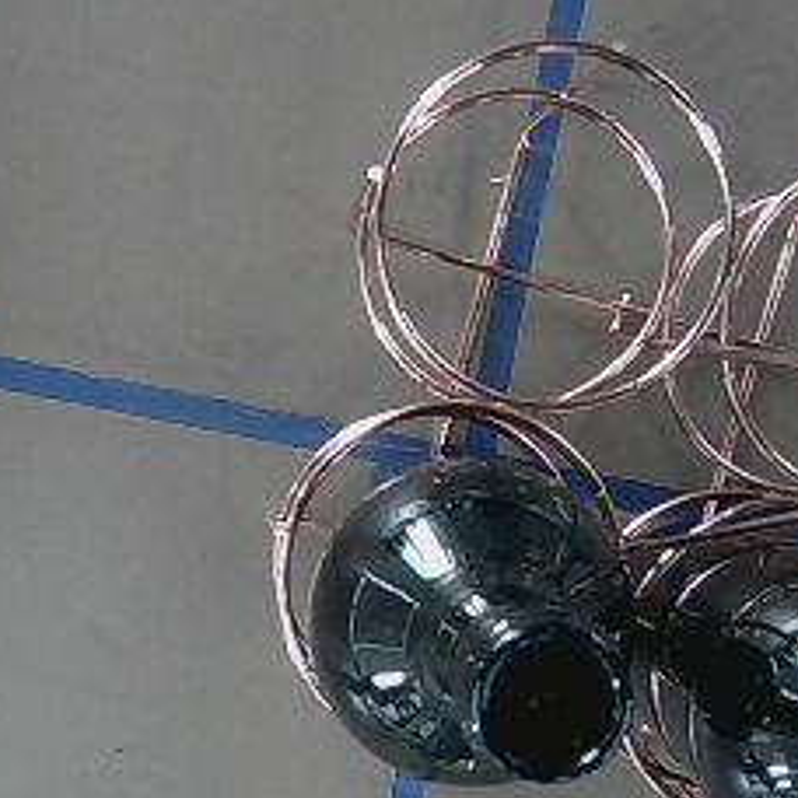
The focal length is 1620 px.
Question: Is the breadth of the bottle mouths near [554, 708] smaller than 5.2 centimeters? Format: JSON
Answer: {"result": true}

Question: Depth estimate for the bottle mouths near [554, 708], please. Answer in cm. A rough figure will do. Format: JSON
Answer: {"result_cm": 25}

